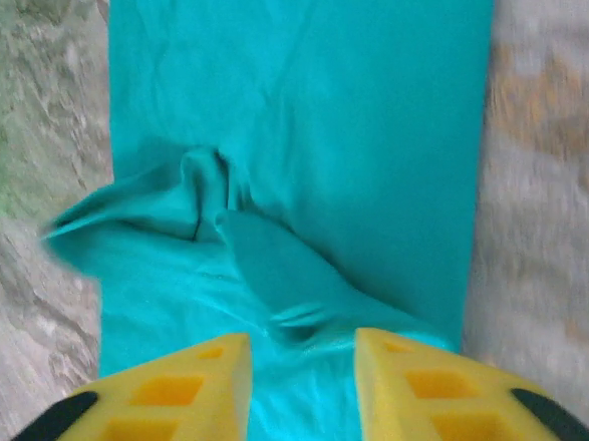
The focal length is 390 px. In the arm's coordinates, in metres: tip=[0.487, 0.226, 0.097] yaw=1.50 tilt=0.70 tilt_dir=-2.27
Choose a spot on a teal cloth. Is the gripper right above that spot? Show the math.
Teal cloth: at (288, 204)
Spot straight below the gripper: (407, 281)
Error right in the picture ≈ -0.053 m
Error up in the picture ≈ 0.029 m
Picture right, in the arm's axes = (cos(yaw), sin(yaw)) = (cos(1.50), sin(1.50)) = (0.071, 0.997)
Picture up, in the arm's axes = (-sin(yaw), cos(yaw)) = (-0.997, 0.071)
Move = error right * picture right + error up * picture up = -0.053 * (0.071, 0.997) + 0.029 * (-0.997, 0.071) = (-0.033, -0.051) m
Target = tip + move = (0.487, 0.226) + (-0.033, -0.051) = (0.454, 0.175) m
Length of the move = sqrt((-0.033)^2 + (-0.051)^2) = 0.061 m
Lined up (within 0.02 m)? 0.061 >= 0.02, so no
